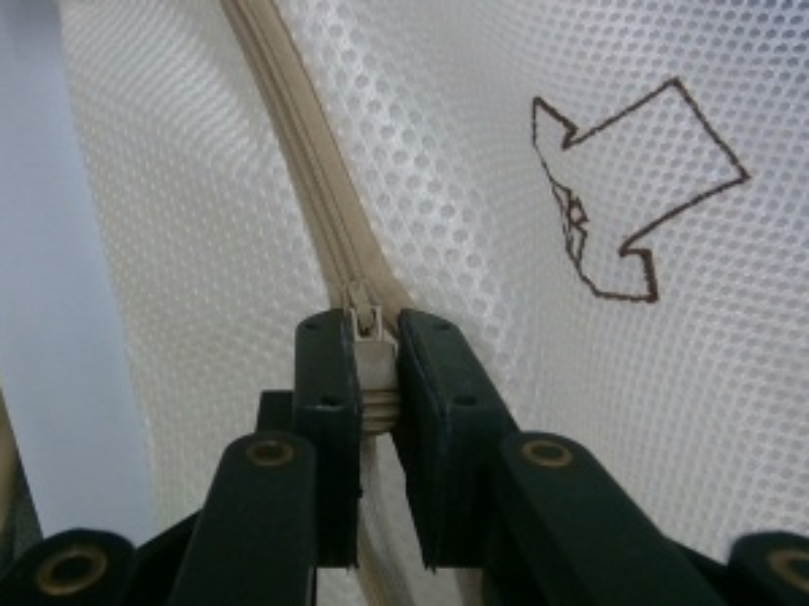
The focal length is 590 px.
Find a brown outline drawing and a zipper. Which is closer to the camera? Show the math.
Brown outline drawing: pixel (574, 139), depth: about 17.2 cm
Zipper: pixel (363, 288), depth: about 10.1 cm
Depths: 10.1 < 17.2
Closer: zipper
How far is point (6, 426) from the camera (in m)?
0.208
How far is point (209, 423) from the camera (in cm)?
14.2
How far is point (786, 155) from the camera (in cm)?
16.2
